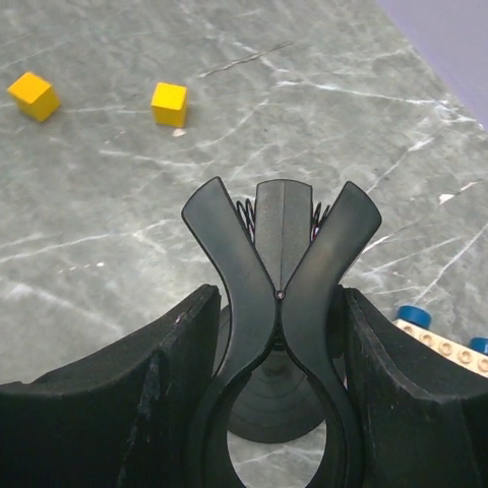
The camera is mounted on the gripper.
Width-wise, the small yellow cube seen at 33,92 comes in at 3 cm.
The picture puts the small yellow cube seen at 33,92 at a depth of 36 cm.
